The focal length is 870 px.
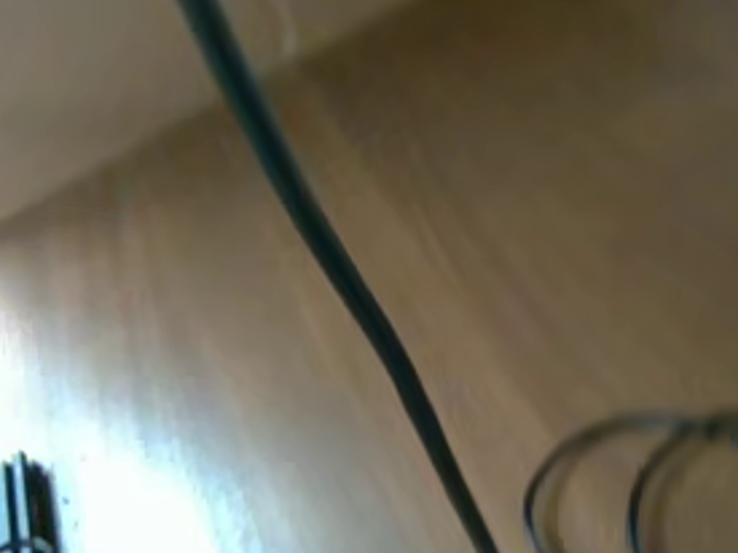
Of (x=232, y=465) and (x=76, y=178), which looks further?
(x=76, y=178)

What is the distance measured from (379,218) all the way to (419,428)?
0.736ft

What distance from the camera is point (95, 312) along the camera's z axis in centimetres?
74.8

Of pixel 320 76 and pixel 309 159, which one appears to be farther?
pixel 320 76

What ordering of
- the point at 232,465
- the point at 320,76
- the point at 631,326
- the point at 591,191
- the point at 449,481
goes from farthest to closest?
the point at 320,76
the point at 591,191
the point at 232,465
the point at 631,326
the point at 449,481

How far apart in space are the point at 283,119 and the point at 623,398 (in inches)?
18.66

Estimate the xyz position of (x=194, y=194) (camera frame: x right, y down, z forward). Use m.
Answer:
(-0.154, -0.072, 0.816)

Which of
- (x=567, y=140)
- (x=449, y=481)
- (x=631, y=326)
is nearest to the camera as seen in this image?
(x=449, y=481)

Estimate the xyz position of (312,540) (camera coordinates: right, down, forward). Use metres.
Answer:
(-0.032, 0.156, 0.510)

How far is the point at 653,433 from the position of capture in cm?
46.9

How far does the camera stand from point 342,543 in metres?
0.500

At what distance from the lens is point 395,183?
715mm

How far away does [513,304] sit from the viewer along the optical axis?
1.895 feet

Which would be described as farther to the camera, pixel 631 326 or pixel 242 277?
pixel 242 277

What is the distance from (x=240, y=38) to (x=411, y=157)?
254mm

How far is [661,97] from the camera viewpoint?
2.184ft

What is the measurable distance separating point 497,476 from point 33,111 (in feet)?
1.939

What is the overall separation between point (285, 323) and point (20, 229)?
0.372 metres

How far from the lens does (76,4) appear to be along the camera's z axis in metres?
0.813

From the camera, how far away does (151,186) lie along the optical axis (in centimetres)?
85.4

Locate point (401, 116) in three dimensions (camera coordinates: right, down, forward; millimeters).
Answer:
(31, -139, 780)

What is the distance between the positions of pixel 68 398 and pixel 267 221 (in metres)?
0.209

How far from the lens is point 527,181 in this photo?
0.658 meters
